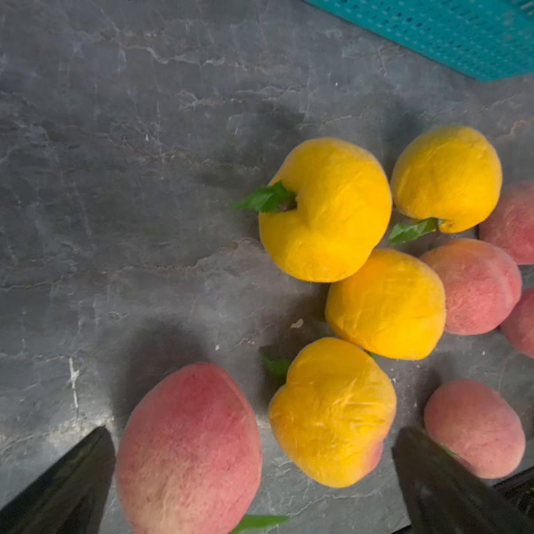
(1) What tool-frame translation puts the tip on the green leaf at <269, 199>?
Solution: right 9 mm, up 44 mm and forward 108 mm
(2) Is the teal-blue perforated plastic basket at <497, 39> still farther away than 400 mm along the line the tool tip is pointing? Answer yes or no.
Solution: no
(3) Determine whether the teal-blue perforated plastic basket at <497, 39> is positioned to the right of the gripper in the frame. Answer yes or no.
Solution: yes
(4) How far must you still advance to be level with the pink-red round toy peach at <479, 273>?
Solution: about 136 mm
